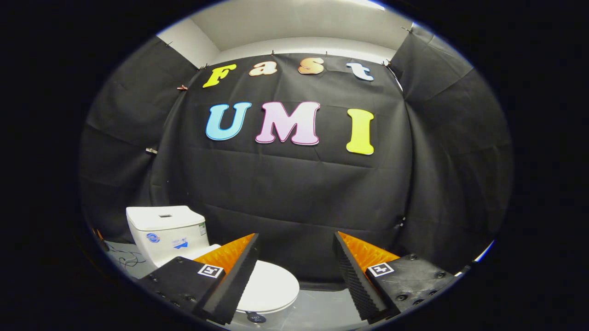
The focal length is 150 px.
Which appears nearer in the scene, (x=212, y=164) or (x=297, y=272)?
(x=297, y=272)

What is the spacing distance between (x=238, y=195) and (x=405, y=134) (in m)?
1.098

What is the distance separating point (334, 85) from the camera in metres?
0.831

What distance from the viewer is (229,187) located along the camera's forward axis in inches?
32.21

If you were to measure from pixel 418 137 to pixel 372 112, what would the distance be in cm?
34.9

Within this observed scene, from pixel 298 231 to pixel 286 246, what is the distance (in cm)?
13.0

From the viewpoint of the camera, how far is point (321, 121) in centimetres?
80.0

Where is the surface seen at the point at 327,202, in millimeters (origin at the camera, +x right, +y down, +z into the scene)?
(151, 182, 749)

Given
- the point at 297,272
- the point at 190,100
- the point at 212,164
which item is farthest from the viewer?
the point at 190,100

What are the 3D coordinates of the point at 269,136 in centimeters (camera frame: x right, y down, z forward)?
(-15.9, -22.6, 81.3)

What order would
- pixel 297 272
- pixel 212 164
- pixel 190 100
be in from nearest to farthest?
pixel 297 272, pixel 212 164, pixel 190 100

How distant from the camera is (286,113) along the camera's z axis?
823 millimetres

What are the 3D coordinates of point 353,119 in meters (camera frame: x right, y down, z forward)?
(0.317, -0.347, 0.786)

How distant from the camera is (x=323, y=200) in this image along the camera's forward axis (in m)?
0.752

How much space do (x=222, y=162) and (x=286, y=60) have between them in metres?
1.050

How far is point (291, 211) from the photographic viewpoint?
29.96 inches

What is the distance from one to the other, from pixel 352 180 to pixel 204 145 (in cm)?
96.6

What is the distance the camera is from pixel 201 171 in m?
0.854

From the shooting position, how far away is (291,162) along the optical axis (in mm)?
787

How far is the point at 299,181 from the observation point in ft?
2.533

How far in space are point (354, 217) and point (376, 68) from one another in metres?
1.296

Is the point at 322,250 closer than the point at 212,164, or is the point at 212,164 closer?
the point at 322,250

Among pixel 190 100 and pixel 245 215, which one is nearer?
pixel 245 215
